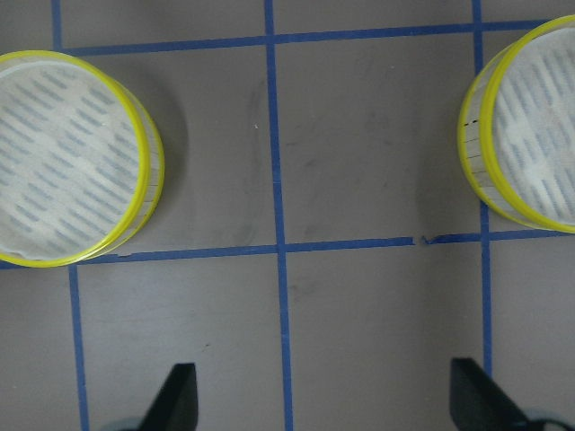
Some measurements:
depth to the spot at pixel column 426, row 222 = 483 mm
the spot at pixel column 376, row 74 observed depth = 473 mm
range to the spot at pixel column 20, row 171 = 448 mm
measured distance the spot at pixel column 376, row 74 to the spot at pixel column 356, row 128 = 66 mm
